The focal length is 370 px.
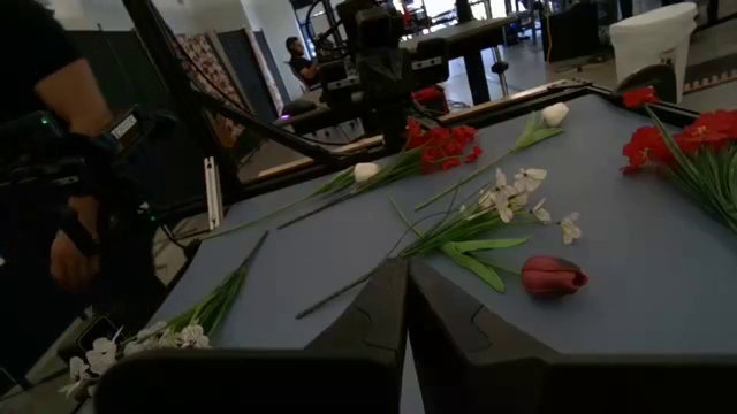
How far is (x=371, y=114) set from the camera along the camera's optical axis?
72.5cm

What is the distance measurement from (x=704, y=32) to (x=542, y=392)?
16.990 feet

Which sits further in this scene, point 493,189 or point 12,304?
point 12,304

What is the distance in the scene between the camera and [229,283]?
1.535 ft

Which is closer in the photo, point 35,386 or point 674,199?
point 674,199

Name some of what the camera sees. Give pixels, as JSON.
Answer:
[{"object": "person", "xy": [76, 97]}]

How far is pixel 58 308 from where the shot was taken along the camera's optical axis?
232.3 centimetres

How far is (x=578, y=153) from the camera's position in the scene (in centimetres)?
51.0

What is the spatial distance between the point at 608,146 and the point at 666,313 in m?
0.31

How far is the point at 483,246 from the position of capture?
1.146 ft

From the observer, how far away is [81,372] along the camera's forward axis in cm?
34.4

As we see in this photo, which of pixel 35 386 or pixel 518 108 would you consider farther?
pixel 35 386

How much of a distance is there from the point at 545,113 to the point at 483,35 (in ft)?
1.81

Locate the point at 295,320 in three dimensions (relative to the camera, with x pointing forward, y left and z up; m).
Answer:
(0.378, 0.077, -0.112)

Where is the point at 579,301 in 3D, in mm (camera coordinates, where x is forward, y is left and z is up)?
(290, -162, -72)

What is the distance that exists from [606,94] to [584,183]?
0.31m

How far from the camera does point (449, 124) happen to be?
0.77 m

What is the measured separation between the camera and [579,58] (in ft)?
14.02
